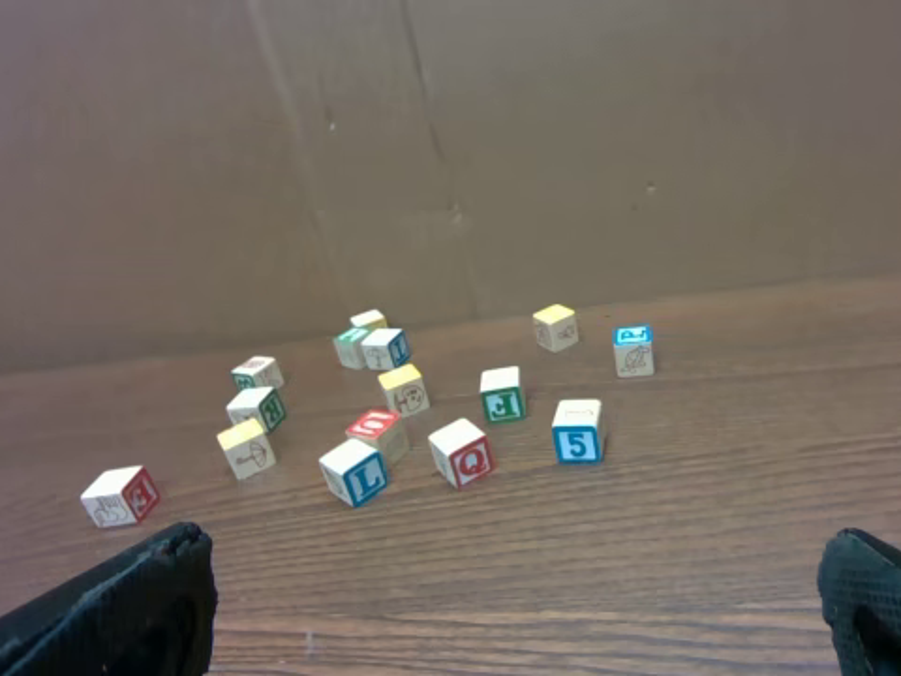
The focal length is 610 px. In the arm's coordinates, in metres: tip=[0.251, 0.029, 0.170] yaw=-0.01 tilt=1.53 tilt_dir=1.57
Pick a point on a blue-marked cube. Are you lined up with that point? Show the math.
Blue-marked cube: pixel (577, 432)
Going straight down, the gripper lands: below the image
Gap right in the image ≈ -0.001 m
Gap up in the image ≈ 0.255 m
Image right, in the arm's axes = (cos(yaw), sin(yaw)) = (cos(-0.01), sin(-0.01)) = (1.000, -0.010)
Image up, in the arm's axes = (-sin(yaw), cos(yaw)) = (0.010, 1.000)
Move = gap right * image right + gap up * image up = -0.001 * (1.000, -0.010) + 0.255 * (0.010, 1.000) = (0.002, 0.255) m
New position = tip + move = (0.251, 0.029) + (0.002, 0.255) = (0.253, 0.284) m
Distance to move = sqrt(0.002^2 + 0.255^2) = 0.255 m
Lined up (within 0.02 m)? 0.255 >= 0.02, so no
